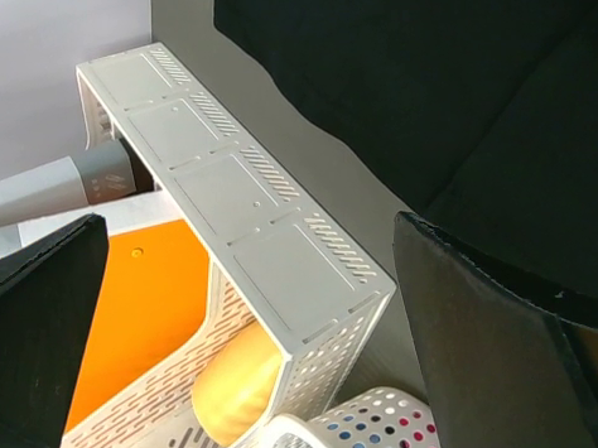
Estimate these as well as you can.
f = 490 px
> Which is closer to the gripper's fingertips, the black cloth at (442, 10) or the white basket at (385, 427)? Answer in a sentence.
Of the black cloth at (442, 10) and the white basket at (385, 427), the one the claw is nearest to is the black cloth.
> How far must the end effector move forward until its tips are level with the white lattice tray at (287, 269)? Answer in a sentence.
In the gripper's forward direction, the gap from the tips to the white lattice tray at (287, 269) measures 71 mm.
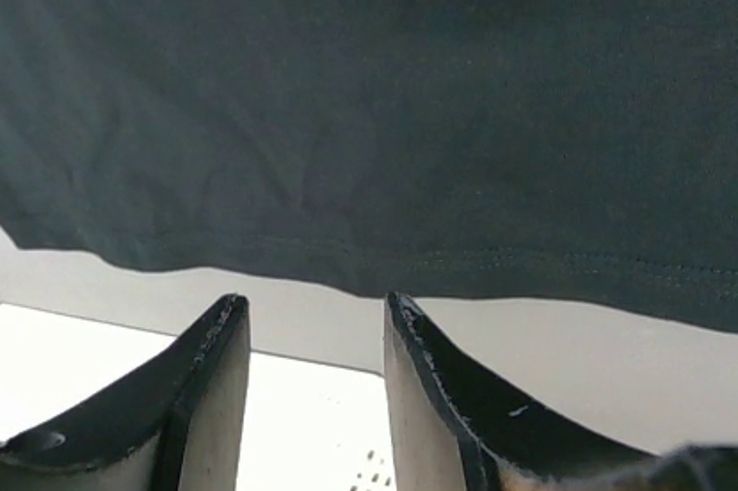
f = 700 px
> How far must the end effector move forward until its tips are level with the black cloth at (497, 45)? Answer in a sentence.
In the gripper's forward direction, the gap from the tips to the black cloth at (497, 45) measures 71 mm.
